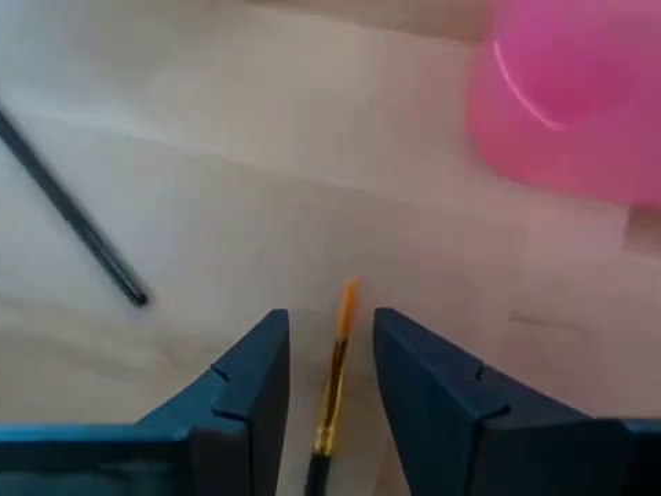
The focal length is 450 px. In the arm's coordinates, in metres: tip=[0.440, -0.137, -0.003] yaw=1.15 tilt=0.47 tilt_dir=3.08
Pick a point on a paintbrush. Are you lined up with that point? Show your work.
Paintbrush: pixel (332, 393)
Where the gripper would land: (342, 322)
Offset right in the picture ≈ -0.003 m
Offset up in the picture ≈ -0.019 m
Picture right, in the arm's axes = (cos(yaw), sin(yaw)) = (cos(1.15), sin(1.15)) = (0.408, 0.913)
Picture up, in the arm's axes = (-sin(yaw), cos(yaw)) = (-0.913, 0.408)
Move = offset right * picture right + offset up * picture up = -0.003 * (0.408, 0.913) + (-0.019) * (-0.913, 0.408) = (0.016, -0.010) m
New position = tip + move = (0.440, -0.137) + (0.016, -0.010) = (0.456, -0.147) m
Distance to move = sqrt(0.016^2 + (-0.010)^2) = 0.019 m
Lined up (within 0.02 m)? 0.019 < 0.02, so yes
